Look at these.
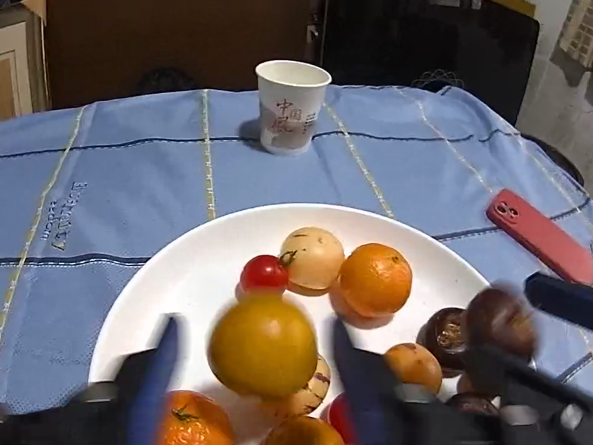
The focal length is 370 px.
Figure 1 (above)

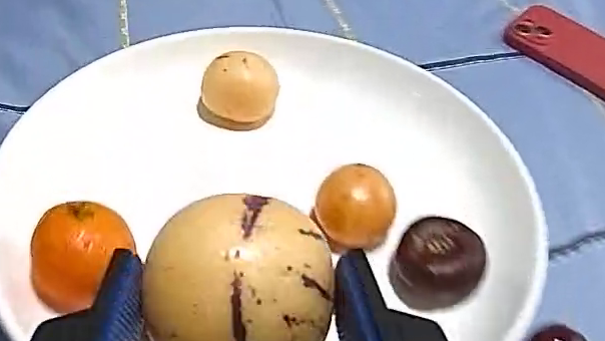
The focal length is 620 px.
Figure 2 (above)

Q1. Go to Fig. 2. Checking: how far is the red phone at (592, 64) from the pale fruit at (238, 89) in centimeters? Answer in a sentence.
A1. The distance separating the red phone at (592, 64) and the pale fruit at (238, 89) is roughly 27.2 cm.

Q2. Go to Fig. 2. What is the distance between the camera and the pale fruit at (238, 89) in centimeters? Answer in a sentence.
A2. By my estimate, the pale fruit at (238, 89) is 32.8 cm from the camera.

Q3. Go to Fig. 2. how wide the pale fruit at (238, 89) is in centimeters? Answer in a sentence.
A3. The physical width of the pale fruit at (238, 89) comes out to 4.1 cm.

